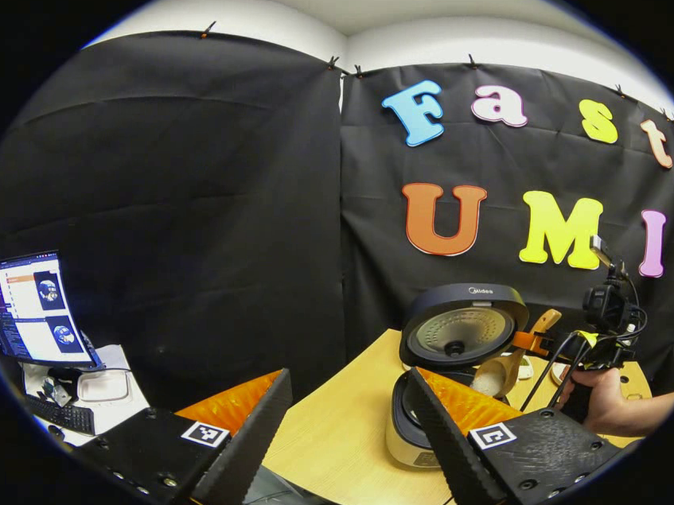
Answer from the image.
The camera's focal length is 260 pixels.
viewer distance to the rice cooker at [407, 435] - 30 cm
point [496, 106] camera range - 69 cm
farther of point [165, 145] and the wooden table at [337, 429] - point [165, 145]
closest between point [499, 247] and point [233, 104] - point [233, 104]
farther item, point [434, 394] vs point [204, 165] - point [204, 165]
